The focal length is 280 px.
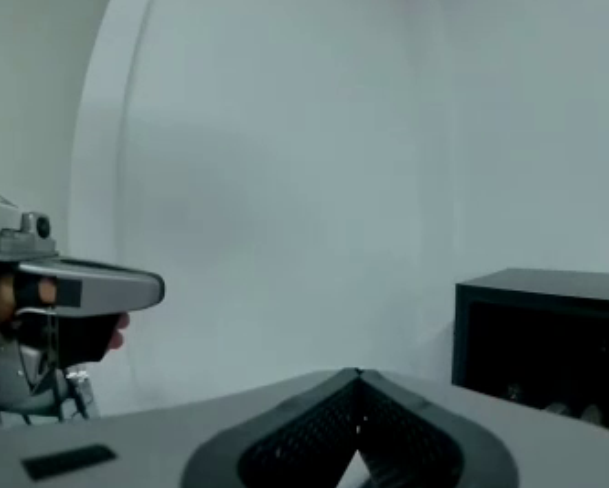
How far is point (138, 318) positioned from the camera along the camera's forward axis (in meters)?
0.562

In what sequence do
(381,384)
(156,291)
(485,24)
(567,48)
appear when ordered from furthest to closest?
(485,24), (567,48), (156,291), (381,384)

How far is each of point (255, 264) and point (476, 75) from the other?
0.946 meters

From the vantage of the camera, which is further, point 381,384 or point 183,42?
point 183,42

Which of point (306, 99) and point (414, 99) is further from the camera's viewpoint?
point (414, 99)

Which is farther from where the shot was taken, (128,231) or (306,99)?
(306,99)

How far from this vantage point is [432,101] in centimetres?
87.5

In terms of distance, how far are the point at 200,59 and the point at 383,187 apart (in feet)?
2.142

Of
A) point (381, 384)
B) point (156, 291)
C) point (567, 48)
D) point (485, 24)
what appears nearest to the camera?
point (381, 384)

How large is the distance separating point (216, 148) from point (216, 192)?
0.106 metres

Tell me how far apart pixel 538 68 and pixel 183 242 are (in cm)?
109.3

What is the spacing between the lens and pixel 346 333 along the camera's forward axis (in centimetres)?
81.4

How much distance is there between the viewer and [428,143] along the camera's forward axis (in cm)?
89.7

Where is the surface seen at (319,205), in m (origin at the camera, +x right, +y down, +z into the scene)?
(0.039, -0.108, 0.770)

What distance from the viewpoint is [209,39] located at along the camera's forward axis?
2.036 feet

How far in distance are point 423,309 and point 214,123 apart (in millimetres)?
895

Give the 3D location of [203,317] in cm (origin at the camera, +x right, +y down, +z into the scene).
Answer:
(-23.5, 16.7, 63.0)

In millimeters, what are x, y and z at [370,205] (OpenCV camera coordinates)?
(207, -124, 854)

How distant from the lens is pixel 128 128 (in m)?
0.551

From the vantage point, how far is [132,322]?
0.555m

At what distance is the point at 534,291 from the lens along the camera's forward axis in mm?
392

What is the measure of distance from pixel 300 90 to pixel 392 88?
15.45 inches

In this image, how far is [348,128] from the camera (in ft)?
2.674
